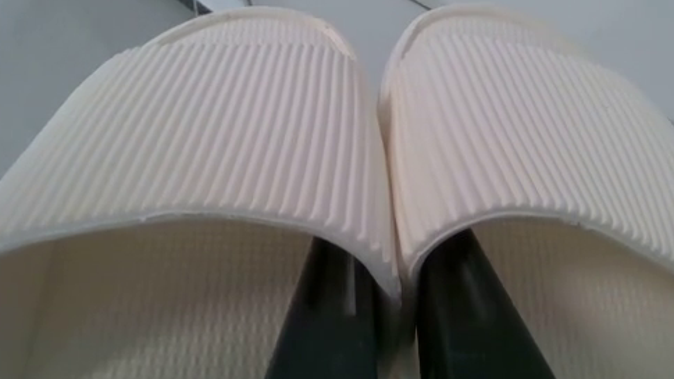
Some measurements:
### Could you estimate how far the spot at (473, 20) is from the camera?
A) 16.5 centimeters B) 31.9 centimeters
A

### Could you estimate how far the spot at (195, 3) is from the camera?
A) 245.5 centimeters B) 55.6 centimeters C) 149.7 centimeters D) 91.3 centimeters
C

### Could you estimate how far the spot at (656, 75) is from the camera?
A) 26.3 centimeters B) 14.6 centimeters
A

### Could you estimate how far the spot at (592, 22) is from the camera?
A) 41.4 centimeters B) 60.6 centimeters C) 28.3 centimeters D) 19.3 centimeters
C

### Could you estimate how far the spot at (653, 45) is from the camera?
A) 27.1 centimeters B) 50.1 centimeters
A

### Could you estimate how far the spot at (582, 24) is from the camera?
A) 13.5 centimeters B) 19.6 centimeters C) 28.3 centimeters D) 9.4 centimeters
C

